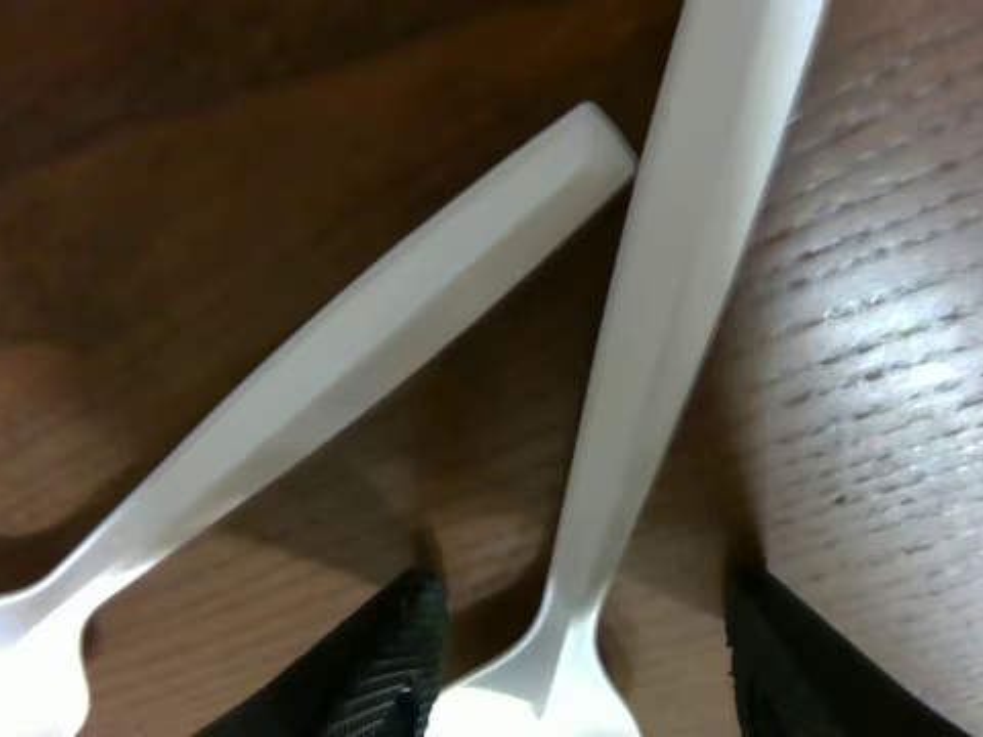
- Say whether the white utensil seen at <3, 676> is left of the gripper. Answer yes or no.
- yes
